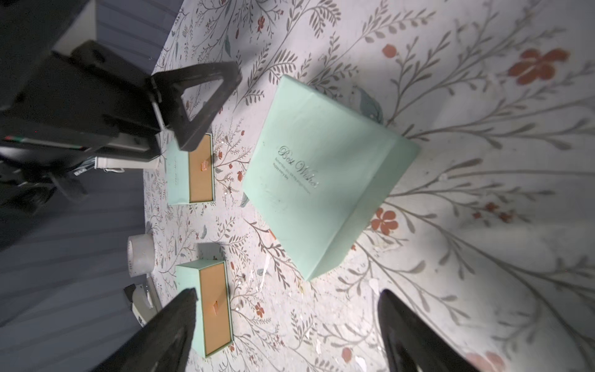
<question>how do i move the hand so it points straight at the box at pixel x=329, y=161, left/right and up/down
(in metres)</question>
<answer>Go 0.022 m right and 0.046 m up.</answer>
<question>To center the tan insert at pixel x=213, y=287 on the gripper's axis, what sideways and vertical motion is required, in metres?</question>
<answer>Move the gripper 0.093 m left and 0.134 m down.</answer>
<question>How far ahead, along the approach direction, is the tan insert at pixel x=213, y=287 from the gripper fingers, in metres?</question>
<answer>0.112 m.</answer>
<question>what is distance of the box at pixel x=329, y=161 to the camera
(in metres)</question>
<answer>The depth is 0.116 m.</answer>
